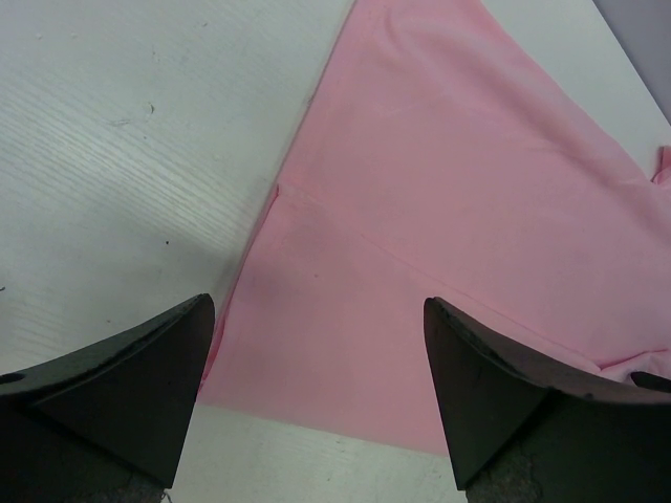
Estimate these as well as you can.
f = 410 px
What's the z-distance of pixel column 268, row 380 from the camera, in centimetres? About 25.5 centimetres.
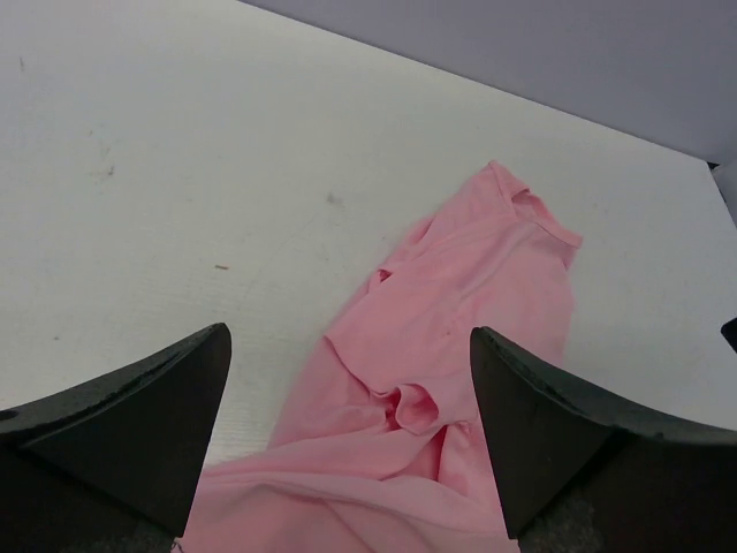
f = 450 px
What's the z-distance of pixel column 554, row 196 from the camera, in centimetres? About 55.4 centimetres.
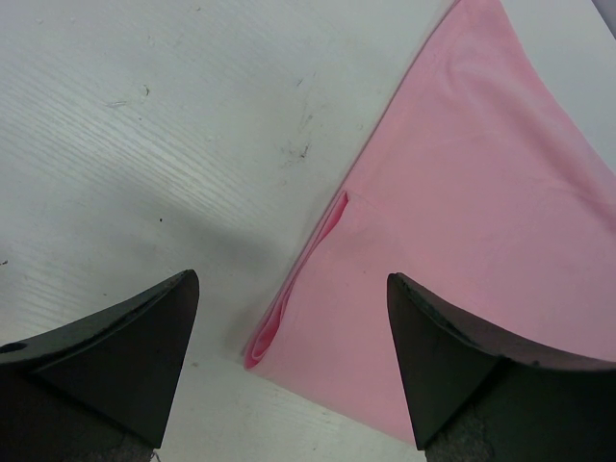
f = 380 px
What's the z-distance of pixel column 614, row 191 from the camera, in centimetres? About 39.2 centimetres.
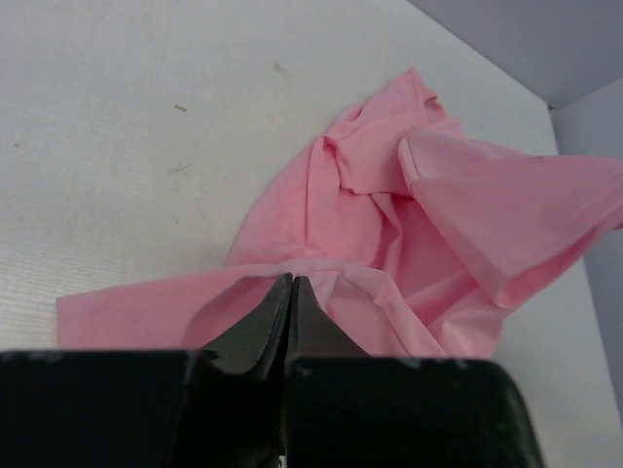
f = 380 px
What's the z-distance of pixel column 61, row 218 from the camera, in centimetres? About 25.3 centimetres.
